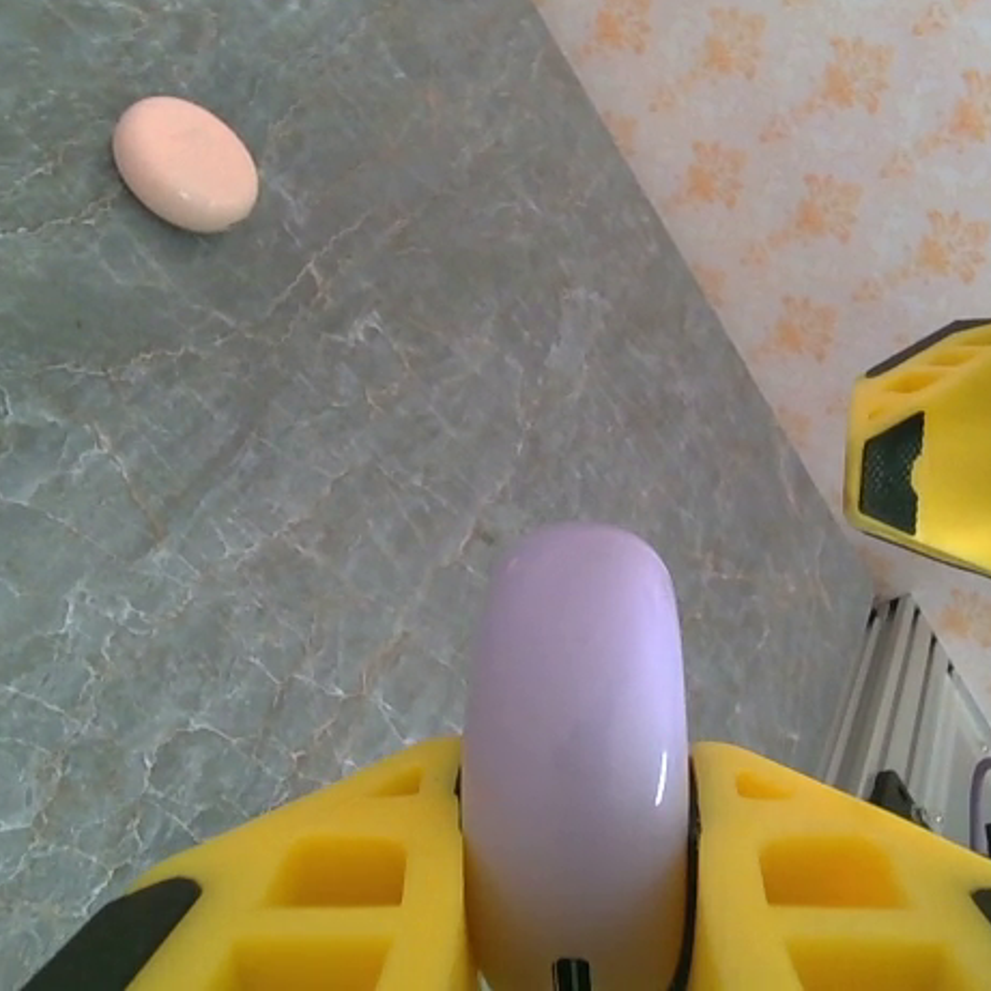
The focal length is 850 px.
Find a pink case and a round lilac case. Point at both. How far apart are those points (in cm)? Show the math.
Pink case: at (185, 162), depth ≈ 29.2 cm
Round lilac case: at (575, 693), depth ≈ 6.9 cm
Difference in the image plane ≈ 18.5 cm
Depth difference = 29.2 - 6.9 = 22.3 cm
Distance = √(difference in the image plane² + depth difference²) = √(18.5² + 22.3²) = 29.0 cm
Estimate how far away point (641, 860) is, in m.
0.066
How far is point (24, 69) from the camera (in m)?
0.280
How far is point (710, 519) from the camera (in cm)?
51.3
